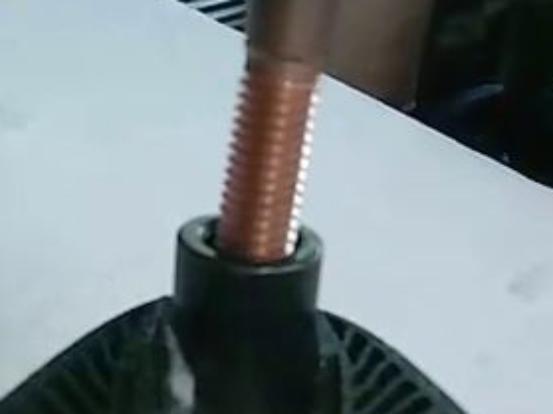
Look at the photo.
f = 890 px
Determine whether the black sleeve seen at (x=242, y=391) or the point at (x=425, y=294) is closer to the camera. black sleeve seen at (x=242, y=391)
Need to know if the point at (x=294, y=246) is further from the camera than the point at (x=544, y=94). Write 1 for yes and 0 for no. 0
Depth estimate for the point at (x=530, y=173), please. I need it in centimetres. 55.1
Is the point at (x=46, y=250) further away from the camera than the point at (x=454, y=22)? Write 1 for yes and 0 for no. 0
Along the viewing direction, how far away is the point at (x=361, y=36)? I need it in centimetres. 128.4
Roughly how far is the point at (x=361, y=36) from the black sleeve seen at (x=242, y=391) in the actual scene? I need it in centimetres. 120.5
